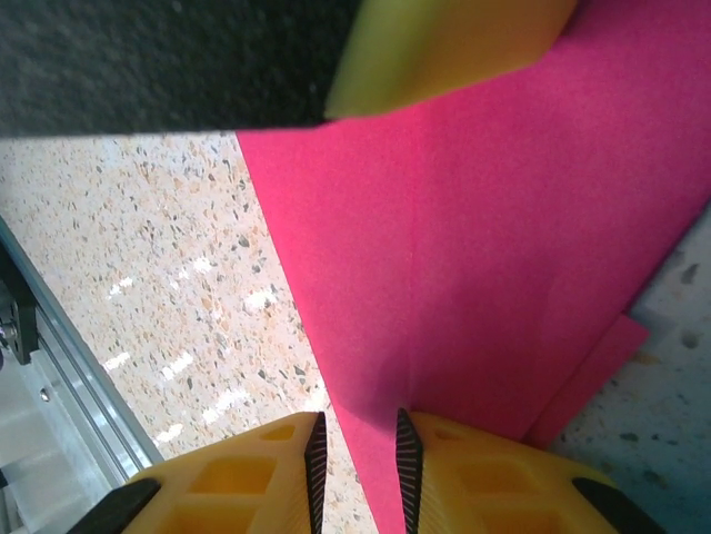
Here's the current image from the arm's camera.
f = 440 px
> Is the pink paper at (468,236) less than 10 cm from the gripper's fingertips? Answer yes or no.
yes
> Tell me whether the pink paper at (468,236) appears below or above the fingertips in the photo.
above
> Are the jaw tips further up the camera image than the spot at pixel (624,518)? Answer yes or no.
yes
